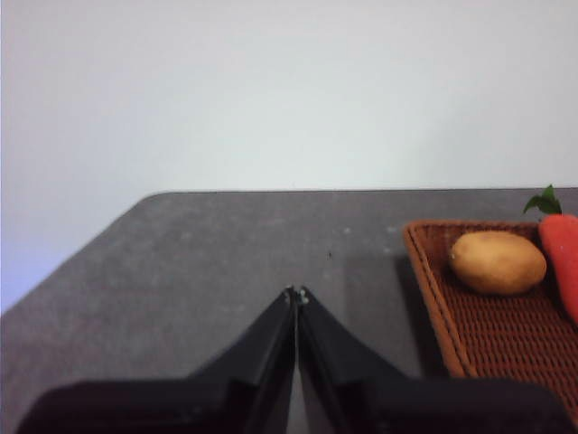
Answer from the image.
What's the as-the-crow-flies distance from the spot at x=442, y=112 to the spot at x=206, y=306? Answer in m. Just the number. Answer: 0.527
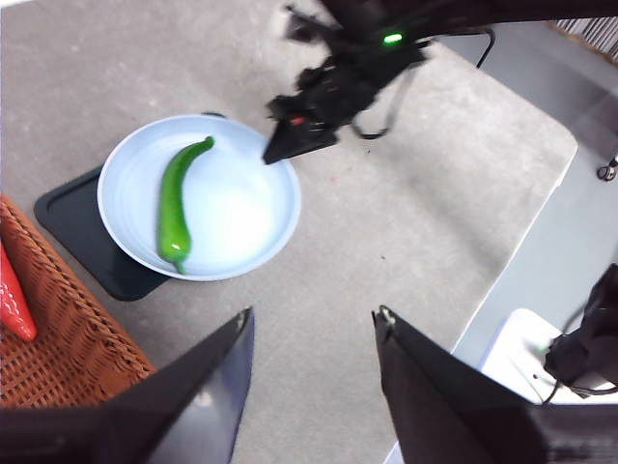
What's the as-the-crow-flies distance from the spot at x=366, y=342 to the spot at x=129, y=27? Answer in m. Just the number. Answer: 0.595
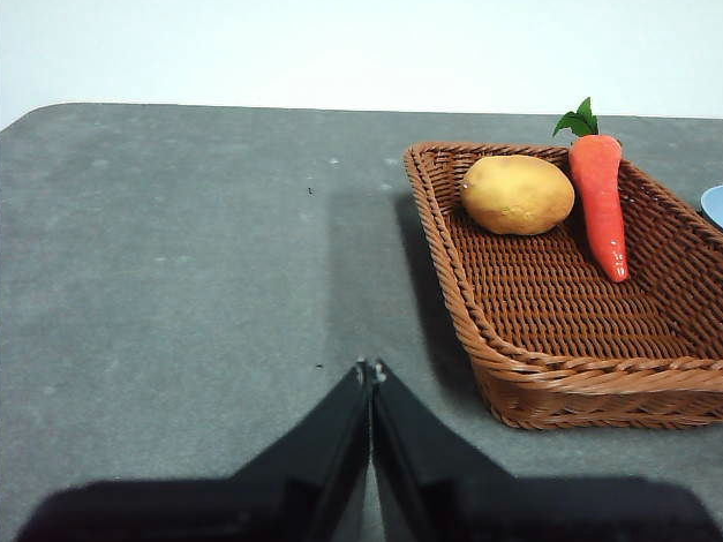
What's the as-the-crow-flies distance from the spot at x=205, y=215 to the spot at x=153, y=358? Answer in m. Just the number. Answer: 0.175
